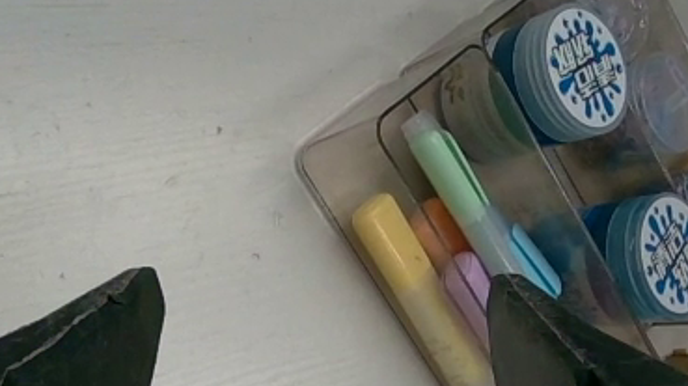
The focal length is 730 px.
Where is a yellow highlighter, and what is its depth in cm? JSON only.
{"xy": [385, 232], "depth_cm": 32.5}
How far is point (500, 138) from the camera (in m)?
0.340
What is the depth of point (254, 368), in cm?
30.2
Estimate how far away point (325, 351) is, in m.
0.322
